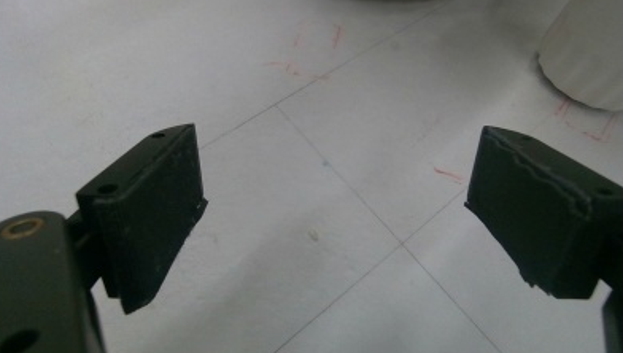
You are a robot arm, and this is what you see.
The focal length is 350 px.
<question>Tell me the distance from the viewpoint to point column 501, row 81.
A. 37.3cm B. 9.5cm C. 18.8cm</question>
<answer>C</answer>
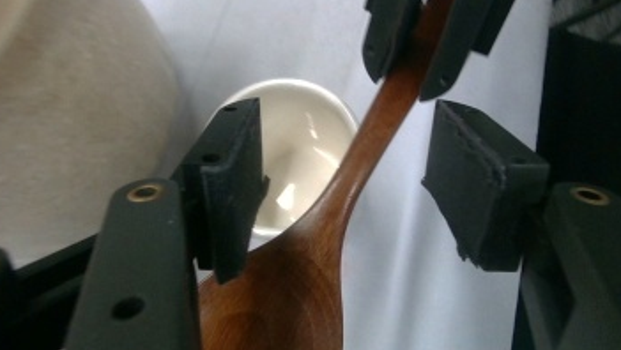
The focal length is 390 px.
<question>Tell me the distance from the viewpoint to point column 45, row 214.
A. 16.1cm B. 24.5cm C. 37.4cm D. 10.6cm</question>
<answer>A</answer>
